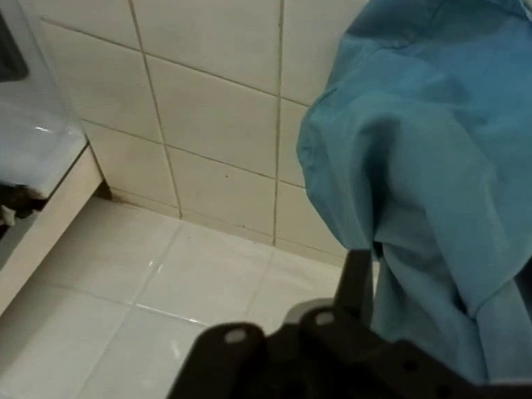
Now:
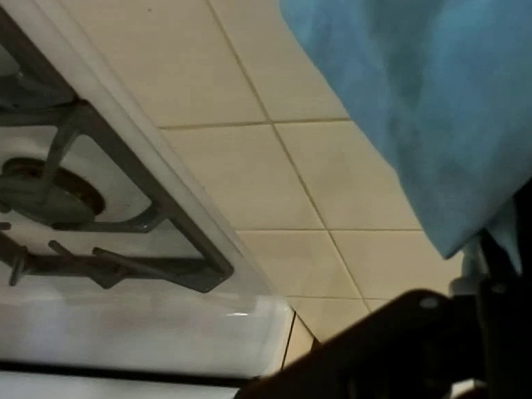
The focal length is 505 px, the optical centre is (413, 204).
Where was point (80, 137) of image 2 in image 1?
out of view
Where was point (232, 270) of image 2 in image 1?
[26, 73]
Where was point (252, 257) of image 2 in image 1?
[54, 62]
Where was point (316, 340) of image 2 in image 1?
[104, 181]
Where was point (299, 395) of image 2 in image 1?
on the gripper
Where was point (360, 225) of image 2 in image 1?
[177, 58]
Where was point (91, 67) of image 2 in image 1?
out of view
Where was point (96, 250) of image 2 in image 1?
out of view
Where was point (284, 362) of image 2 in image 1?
[61, 185]
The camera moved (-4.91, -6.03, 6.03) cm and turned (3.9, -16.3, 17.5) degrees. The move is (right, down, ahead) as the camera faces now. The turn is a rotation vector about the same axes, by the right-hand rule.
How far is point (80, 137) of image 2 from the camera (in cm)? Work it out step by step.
In image 1: out of view, so can't triangulate
Estimated depth ≈ 35.3 cm
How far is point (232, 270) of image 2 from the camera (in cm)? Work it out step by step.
In image 1: (26, 73)
Lens distortion: small
Without the rotation = (26, 73) rotated by (-3.9, 16.3, -17.5) degrees = (206, 209)
Shift in y = 209 - 270 = -61 px
Pixels from centre = 209 - 204 = 5 px
Depth = (focal length · move down - pixels from centre · move ahead) / shift = (505 · (-6.03) - 5 · 6.03) / (-61) = (-3045.15 - 30.15) / (-61) = -3075.3 / (-61) = 50.4 cm
